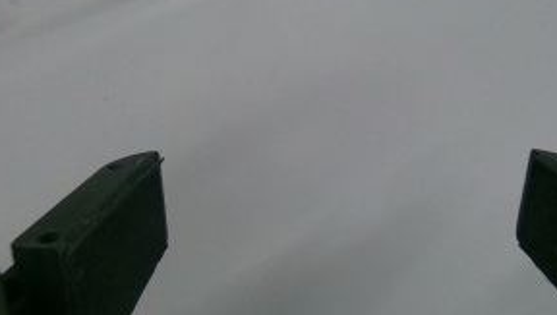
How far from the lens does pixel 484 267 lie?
0.130 m

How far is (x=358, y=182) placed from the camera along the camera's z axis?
0.152 metres

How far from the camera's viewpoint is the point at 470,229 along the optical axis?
13.8 cm

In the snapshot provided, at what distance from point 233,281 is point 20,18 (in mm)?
193

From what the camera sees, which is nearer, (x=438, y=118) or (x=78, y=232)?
(x=78, y=232)

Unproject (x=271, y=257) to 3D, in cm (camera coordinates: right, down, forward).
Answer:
(-0.2, 3.3, 14.0)

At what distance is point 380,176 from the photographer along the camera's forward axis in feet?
0.500

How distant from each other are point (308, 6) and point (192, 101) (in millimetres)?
78

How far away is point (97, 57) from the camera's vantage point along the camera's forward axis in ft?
0.674

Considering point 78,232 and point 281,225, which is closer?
point 78,232

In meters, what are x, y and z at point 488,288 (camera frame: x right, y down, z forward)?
(0.065, 0.041, 0.127)

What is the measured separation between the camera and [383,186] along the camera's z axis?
150 mm

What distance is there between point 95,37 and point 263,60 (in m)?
0.090

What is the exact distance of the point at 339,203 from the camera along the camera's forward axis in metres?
0.148

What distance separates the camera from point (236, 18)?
21.1cm

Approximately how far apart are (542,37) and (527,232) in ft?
0.434

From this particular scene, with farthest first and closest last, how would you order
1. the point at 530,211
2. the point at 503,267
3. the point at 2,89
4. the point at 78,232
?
the point at 2,89, the point at 503,267, the point at 530,211, the point at 78,232

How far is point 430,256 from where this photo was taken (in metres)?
0.134

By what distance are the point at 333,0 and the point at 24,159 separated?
15.8 centimetres

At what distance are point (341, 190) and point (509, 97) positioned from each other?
0.081 m

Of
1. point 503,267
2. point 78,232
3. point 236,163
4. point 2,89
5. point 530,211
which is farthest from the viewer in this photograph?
point 2,89

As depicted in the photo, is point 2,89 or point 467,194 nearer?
point 467,194

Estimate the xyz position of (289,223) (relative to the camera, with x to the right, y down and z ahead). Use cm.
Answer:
(0.4, 2.3, 14.7)
